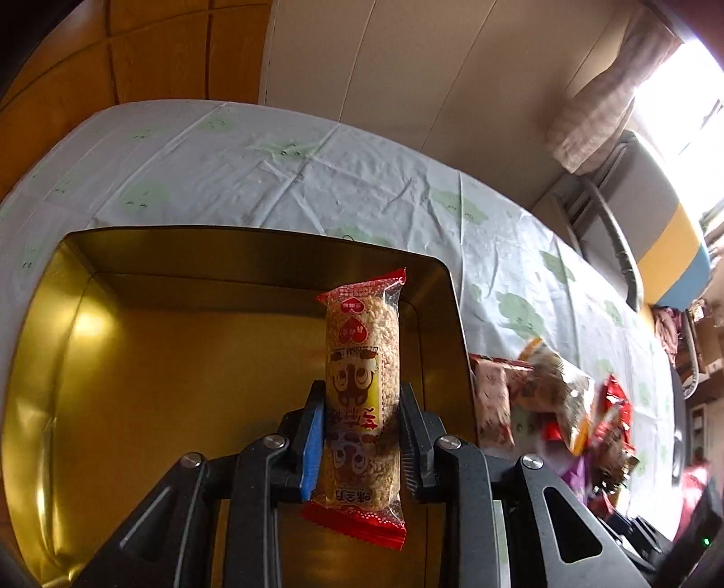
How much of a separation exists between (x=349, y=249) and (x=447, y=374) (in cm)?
8.8

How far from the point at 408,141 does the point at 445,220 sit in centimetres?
103.7

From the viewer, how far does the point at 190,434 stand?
0.419ft

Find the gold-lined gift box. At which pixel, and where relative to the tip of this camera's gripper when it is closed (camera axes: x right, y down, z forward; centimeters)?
(135, 362), offset (-14.3, -0.5, 0.4)

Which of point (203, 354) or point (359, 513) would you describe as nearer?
point (359, 513)

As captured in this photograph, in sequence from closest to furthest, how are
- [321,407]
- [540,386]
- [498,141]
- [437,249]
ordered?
[321,407] → [540,386] → [437,249] → [498,141]

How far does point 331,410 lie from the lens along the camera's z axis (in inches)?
4.08

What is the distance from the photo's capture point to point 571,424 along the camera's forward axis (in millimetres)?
147

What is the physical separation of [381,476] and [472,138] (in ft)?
4.06

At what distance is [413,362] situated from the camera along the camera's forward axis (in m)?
0.18

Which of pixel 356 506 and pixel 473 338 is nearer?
pixel 356 506

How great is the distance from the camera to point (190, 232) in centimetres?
13.1

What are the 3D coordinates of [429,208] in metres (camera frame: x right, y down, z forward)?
(0.067, -0.103, 0.250)

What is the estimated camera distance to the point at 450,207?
0.26m

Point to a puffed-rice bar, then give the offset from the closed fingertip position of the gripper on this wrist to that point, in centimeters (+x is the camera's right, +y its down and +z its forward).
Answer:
(362, 388), offset (0.1, -0.8, -3.0)

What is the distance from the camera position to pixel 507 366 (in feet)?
0.54

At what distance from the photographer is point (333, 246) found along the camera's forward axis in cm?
15.0

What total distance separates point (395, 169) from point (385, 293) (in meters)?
0.21

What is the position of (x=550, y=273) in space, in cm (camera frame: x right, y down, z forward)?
(22.7, -5.0, 27.2)
